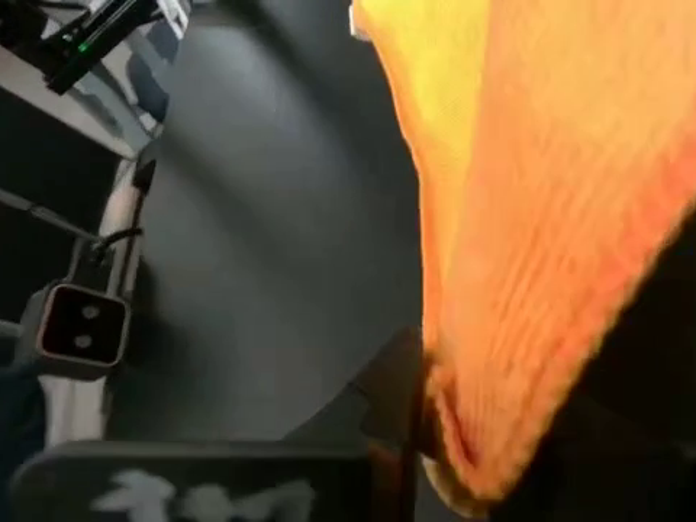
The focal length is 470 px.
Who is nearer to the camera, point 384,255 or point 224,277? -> point 384,255
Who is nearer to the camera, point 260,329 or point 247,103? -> point 260,329
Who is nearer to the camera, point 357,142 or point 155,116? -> point 357,142
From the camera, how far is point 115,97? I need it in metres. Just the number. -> 1.292
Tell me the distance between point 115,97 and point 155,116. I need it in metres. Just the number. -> 0.111
